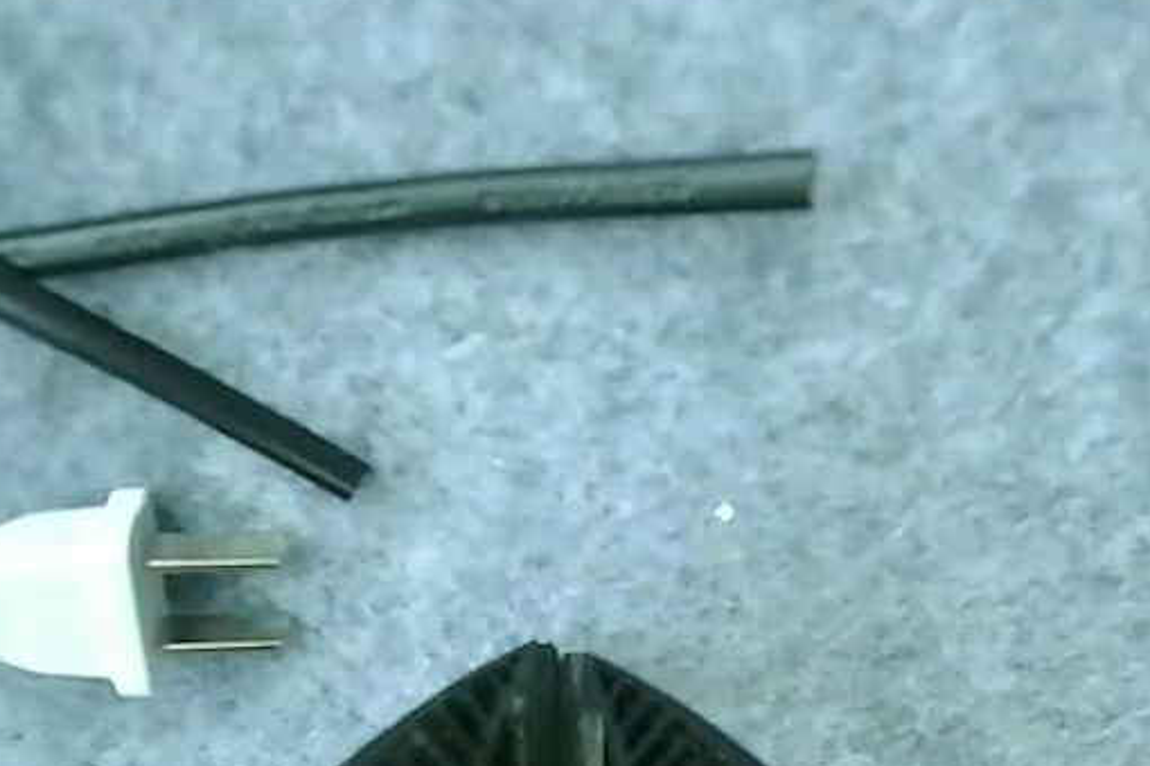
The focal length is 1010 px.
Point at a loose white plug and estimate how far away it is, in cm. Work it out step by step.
Location: (50, 593)
Endpoints: (87, 508), (87, 679)
Apparent size = 679 - 508 = 171 px
Actual size: about 2.0 cm
Distance from the camera = focal length * actual size / apparent size = 1010 * 2.0 / 171 = 11.8 cm
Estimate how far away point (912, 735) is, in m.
0.137
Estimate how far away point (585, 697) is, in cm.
11.2
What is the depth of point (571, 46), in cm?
9.7
